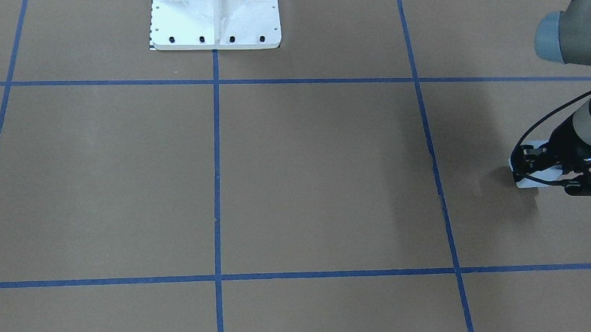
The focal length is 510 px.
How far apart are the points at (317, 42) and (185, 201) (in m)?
0.453
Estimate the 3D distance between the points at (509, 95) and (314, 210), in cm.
48.7
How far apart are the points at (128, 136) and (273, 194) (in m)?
0.289
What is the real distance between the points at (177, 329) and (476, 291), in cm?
49.4
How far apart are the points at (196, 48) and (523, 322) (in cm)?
77.6
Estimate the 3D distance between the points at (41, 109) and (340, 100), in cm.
57.2
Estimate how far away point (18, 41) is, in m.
1.012
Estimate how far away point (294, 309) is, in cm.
81.7
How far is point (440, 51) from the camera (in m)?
1.062
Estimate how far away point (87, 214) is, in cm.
87.2
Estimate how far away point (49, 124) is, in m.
0.937
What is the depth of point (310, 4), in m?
1.093
